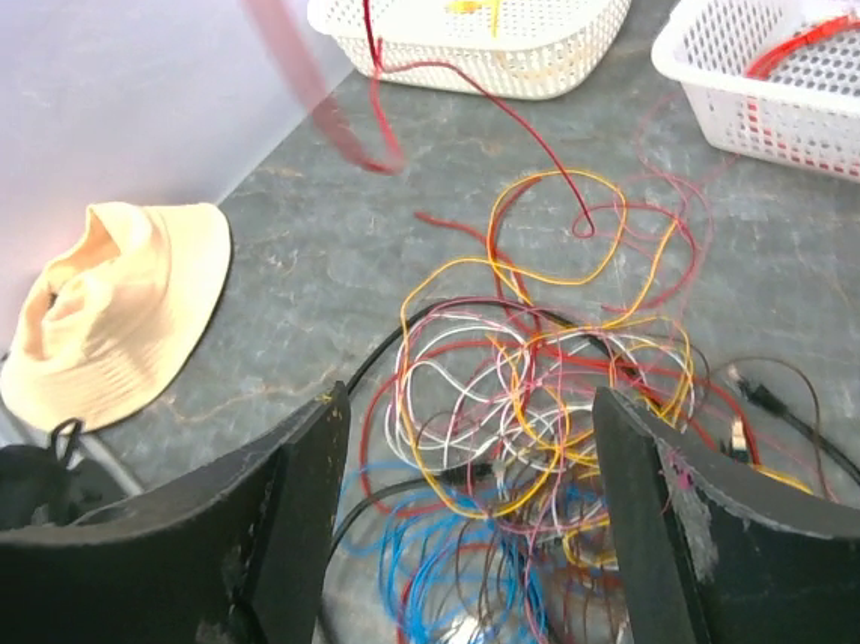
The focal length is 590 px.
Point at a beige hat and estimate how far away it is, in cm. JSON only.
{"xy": [106, 315], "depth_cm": 52.1}
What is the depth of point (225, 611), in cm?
7.6
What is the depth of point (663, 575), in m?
0.095
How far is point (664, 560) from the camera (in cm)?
9.5
